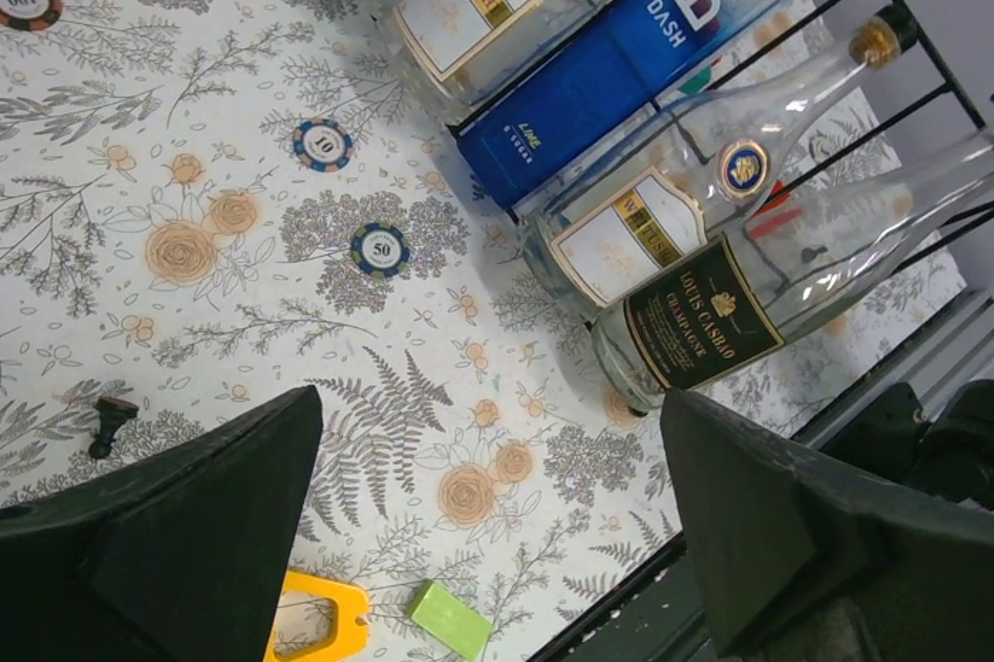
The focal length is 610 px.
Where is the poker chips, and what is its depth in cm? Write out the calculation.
Position in the image: (381, 249)
Edges: (367, 225), (392, 276)
Span in pixels = √((392 - 367)² + (276 - 225)²) = 57 px
True span ≈ 3.9 cm
Distance from the camera = focal length · true span / span in pixels = 610 · 3.9 / 57 = 41.7 cm
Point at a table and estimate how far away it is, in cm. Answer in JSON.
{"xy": [64, 222], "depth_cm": 35.1}
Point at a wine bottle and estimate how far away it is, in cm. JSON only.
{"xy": [747, 300], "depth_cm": 36.2}
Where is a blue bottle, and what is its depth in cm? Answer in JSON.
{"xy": [606, 73], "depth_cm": 38.2}
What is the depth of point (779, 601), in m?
0.090
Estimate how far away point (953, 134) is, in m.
0.666
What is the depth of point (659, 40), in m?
0.369
